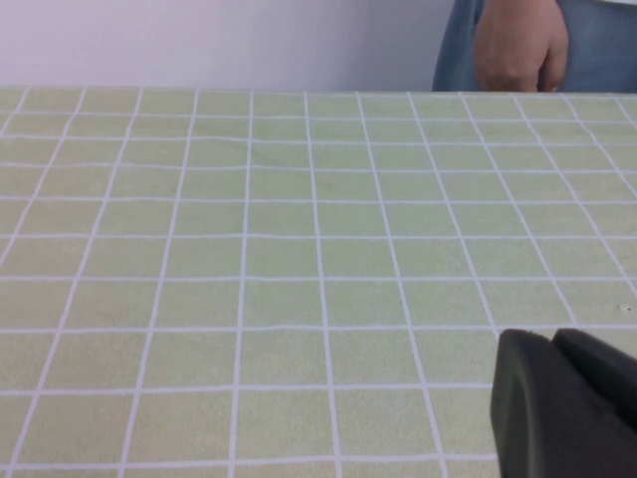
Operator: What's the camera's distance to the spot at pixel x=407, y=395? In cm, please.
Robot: Estimated at 34.3 centimetres.
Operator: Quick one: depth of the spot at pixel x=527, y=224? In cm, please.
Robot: About 46.3 centimetres.
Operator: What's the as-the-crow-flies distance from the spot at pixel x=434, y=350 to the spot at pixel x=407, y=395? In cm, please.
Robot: 3.9 centimetres or so.
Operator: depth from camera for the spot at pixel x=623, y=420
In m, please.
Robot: Roughly 0.080 metres.
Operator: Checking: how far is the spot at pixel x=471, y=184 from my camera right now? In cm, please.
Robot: Approximately 50.0 centimetres.
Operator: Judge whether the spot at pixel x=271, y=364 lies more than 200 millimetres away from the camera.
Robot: yes
